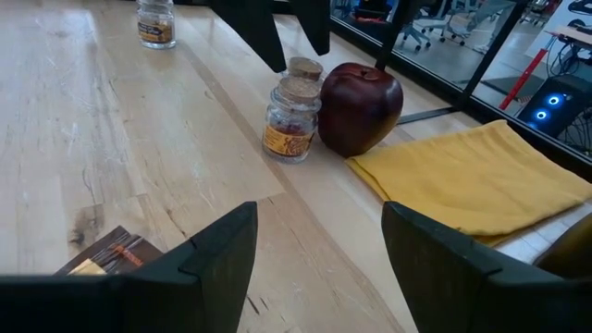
Input: If the gripper's fingertips are the origin and the axes are the camera's (x right, y up, z forward), what are the cork stopper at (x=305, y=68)'s coordinates in centimetres?
Output: (-0.2, 9.9, 14.1)
Input: How far is the dark red apple from the fingertips along the camera's axes (x right, y up, z forward)? Express x, y, z in centimetres as the signed offset from the fingertips to it.
Output: (3.8, 7.4, 11.5)
Input: Locate the jar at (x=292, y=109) relative to the gripper fingertips. Express the answer as x, y, z in centimetres on the camera axes x right, y up, z forward.
Output: (-1.3, 5.8, 10.6)
